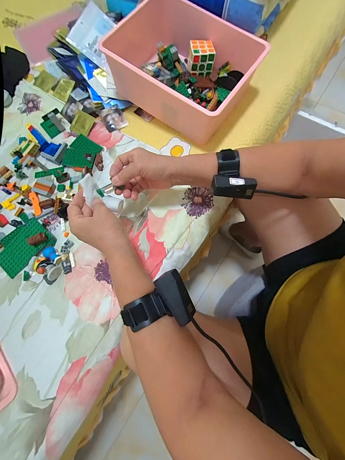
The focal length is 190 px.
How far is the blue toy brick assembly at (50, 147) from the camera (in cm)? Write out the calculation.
Endpoints: (27, 127), (67, 148)
True span ≈ 11.9 cm
Span in the image = sqrt((67 - 27)^2 + (148 - 127)^2) = 45 px
Distance from the camera = focal length * true span / span in the image = 190 * 11.9 / 45 = 50.2 cm
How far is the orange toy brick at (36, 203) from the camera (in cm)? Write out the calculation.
Endpoints: (31, 191), (39, 215)
True span ≈ 6.2 cm
Span in the image = sqrt((39 - 31)^2 + (215 - 191)^2) = 25 px
Distance from the camera = focal length * true span / span in the image = 190 * 6.2 / 25 = 47.1 cm
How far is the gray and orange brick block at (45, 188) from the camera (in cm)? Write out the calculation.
Endpoints: (35, 181), (54, 193)
True span ≈ 5.5 cm
Span in the image = sqrt((54 - 35)^2 + (193 - 181)^2) = 22 px
Distance from the camera = focal length * true span / span in the image = 190 * 5.5 / 22 = 47.5 cm
